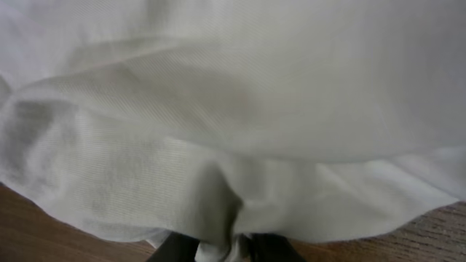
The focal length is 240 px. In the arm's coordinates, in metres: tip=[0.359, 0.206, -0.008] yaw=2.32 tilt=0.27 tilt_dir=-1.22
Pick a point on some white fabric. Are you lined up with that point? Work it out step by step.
White fabric: pixel (214, 119)
Where the gripper would land: (232, 212)
Error right in the image ≈ -0.011 m
Error up in the image ≈ 0.037 m
Image right, in the arm's axes = (cos(yaw), sin(yaw)) = (cos(2.32), sin(2.32)) = (-0.681, 0.732)
Image up, in the arm's axes = (-sin(yaw), cos(yaw)) = (-0.732, -0.681)
Move = error right · image right + error up · image up = -0.011 · (-0.681, 0.732) + 0.037 · (-0.732, -0.681) = (-0.020, -0.033) m
New position = tip + move = (0.359, 0.206) + (-0.020, -0.033) = (0.339, 0.173) m
Distance to move = √((-0.020)² + (-0.033)²) = 0.039 m
Lined up (within 0.02 m)? 0.039 ≥ 0.02, so no
